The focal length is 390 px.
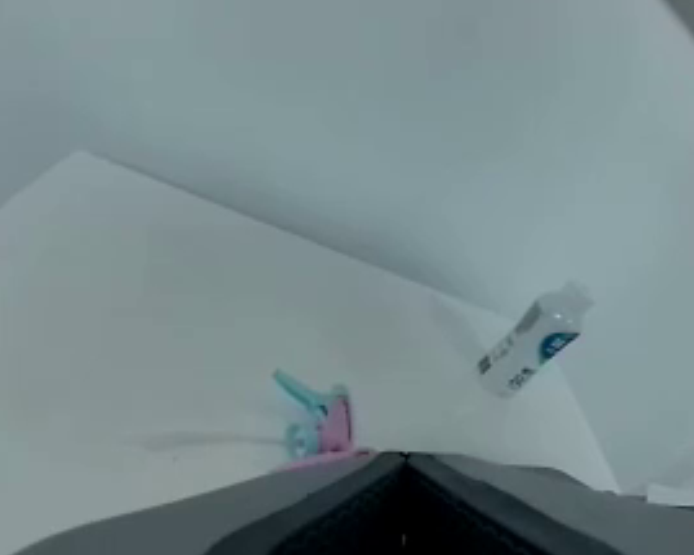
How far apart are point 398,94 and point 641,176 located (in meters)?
0.428

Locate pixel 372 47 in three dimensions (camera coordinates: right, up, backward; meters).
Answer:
(0.026, 0.284, -0.438)

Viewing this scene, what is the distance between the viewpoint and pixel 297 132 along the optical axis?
50.1cm

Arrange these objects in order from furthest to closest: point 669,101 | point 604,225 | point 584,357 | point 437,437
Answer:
point 584,357, point 604,225, point 669,101, point 437,437

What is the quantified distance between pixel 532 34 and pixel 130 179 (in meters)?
0.549

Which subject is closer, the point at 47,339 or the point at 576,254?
the point at 47,339

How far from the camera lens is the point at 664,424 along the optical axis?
39.48 inches

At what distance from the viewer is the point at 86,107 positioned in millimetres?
476

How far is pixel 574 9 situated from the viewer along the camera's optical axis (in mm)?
390

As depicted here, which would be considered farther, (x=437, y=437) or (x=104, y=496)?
(x=437, y=437)

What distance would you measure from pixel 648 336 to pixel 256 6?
0.995 metres

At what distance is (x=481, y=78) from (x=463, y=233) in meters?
0.236

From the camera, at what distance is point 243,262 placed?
17.94 inches

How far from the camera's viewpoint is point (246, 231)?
50.2cm

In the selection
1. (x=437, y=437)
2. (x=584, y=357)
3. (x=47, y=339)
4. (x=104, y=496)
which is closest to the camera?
(x=104, y=496)

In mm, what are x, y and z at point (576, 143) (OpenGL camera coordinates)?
(337, 201, -497)

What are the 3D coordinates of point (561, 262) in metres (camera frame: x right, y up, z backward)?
(0.375, 0.026, -0.621)

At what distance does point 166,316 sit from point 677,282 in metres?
0.911

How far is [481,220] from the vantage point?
1.888 ft

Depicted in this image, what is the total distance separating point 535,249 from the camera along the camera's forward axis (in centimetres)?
60.5

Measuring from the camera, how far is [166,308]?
0.356 m

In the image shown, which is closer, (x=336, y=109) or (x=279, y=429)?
(x=279, y=429)

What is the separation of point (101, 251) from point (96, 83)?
26.8cm
